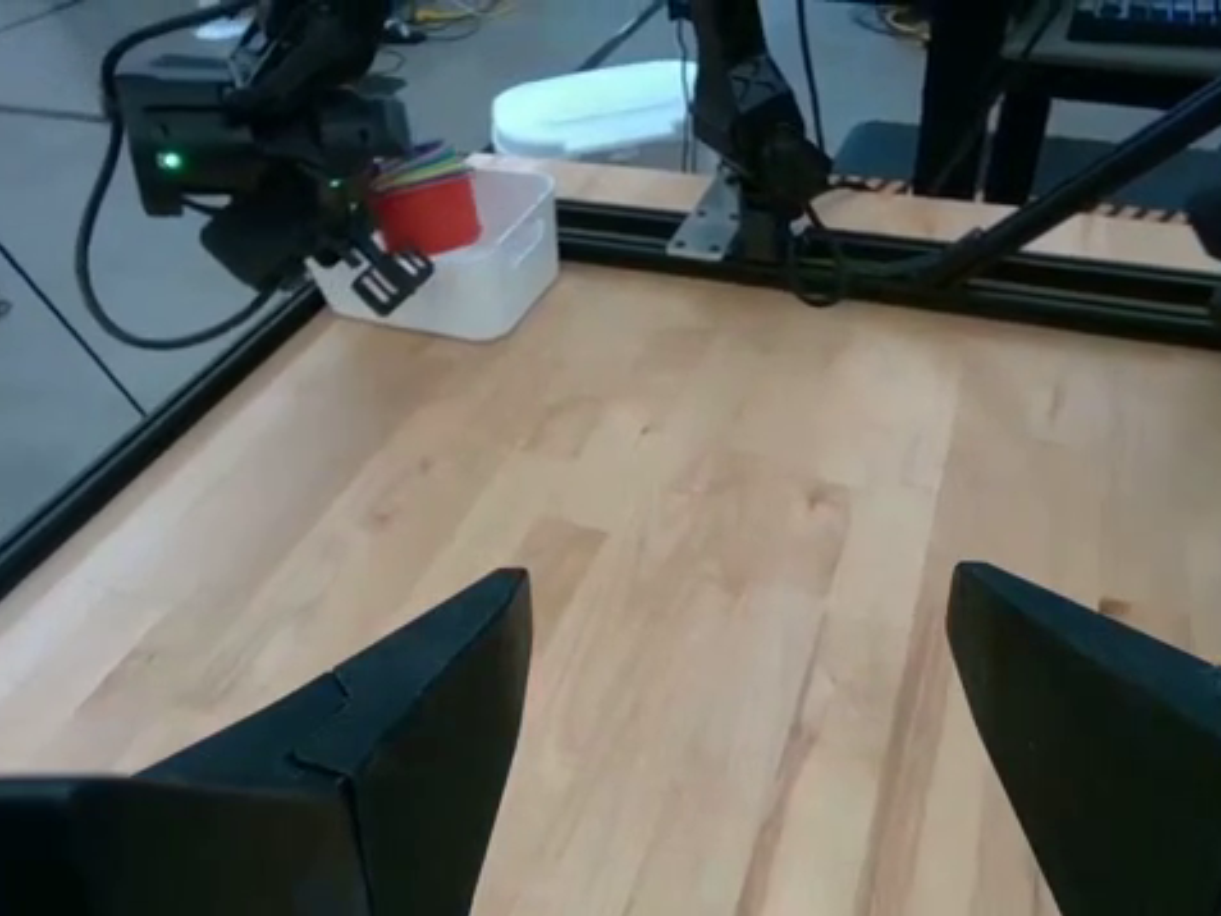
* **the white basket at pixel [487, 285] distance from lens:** 63cm.
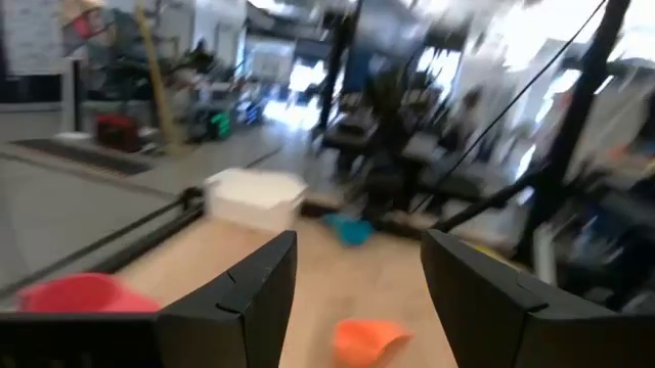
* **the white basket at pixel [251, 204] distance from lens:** 68cm.
